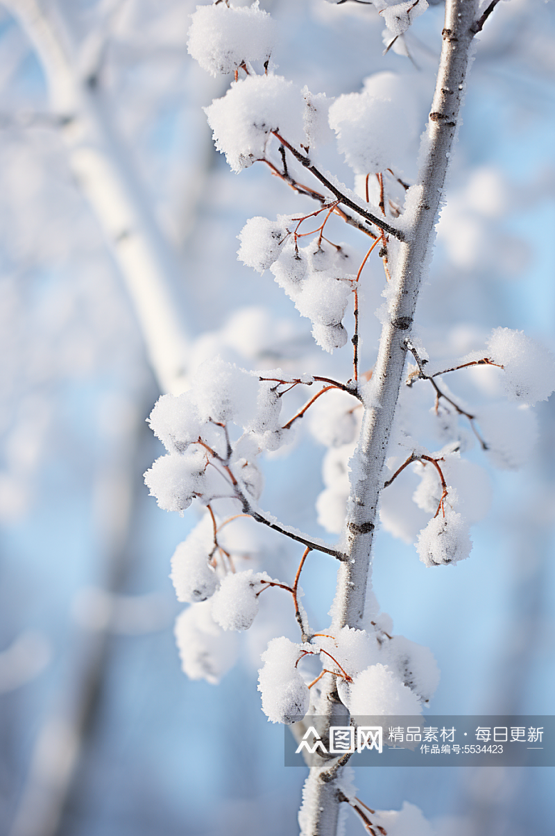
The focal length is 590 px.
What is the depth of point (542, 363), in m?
0.153
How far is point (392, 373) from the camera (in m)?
0.155
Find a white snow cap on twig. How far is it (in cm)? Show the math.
Position in the image: (256, 117)
Edges: (216, 143), (299, 89)
Size in the image = √((299 - 216)² + (143 - 89)²) = 99 px
Physical size ≈ 2.3 cm
Distance from the camera = focal length × physical size / size in the image = 590 × 2.3 / 99 = 13.7 cm
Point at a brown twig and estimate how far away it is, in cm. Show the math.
Position in the image: (338, 194)
Edges: (272, 132), (404, 239)
Size in the image = √((404 - 272)² + (239 - 132)²) = 170 px
Physical size ≈ 3.9 cm
Distance from the camera = focal length × physical size / size in the image = 590 × 3.9 / 170 = 13.5 cm
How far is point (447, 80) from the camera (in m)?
0.136
